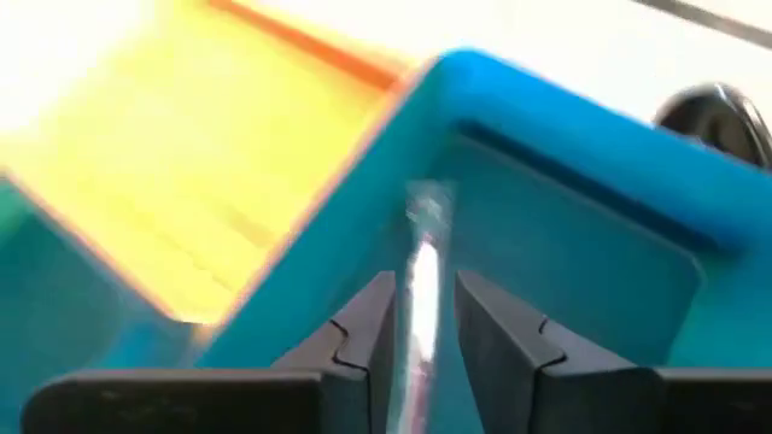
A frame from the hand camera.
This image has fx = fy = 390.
Question: What is the remaining forward travel for the fingers to reach the blue bin at <612, 222>?
(A) 5.1 cm
(B) 11.1 cm
Answer: B

Question: If the gripper were to line up with the blue bin at <612, 222>, would it shift left or right?
(A) right
(B) left
Answer: A

